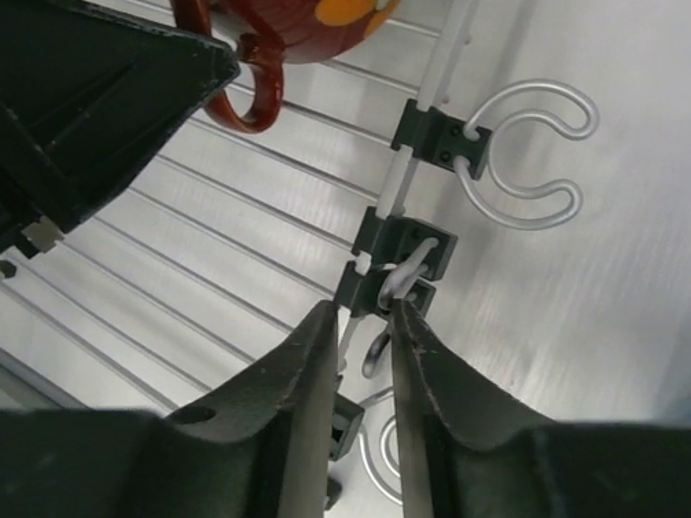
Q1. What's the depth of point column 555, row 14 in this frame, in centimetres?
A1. 22.7 centimetres.

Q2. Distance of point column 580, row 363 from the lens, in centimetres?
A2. 23.2 centimetres.

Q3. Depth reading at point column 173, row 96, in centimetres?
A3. 17.3 centimetres.

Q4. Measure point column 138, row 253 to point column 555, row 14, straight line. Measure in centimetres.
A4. 27.7 centimetres.

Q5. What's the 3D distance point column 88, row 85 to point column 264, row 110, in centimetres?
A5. 7.8 centimetres.

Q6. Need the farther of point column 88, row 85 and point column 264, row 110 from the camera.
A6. Point column 264, row 110.

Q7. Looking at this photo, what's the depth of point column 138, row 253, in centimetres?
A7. 35.0 centimetres.

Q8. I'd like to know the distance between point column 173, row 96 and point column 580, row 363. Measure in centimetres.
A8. 19.5 centimetres.

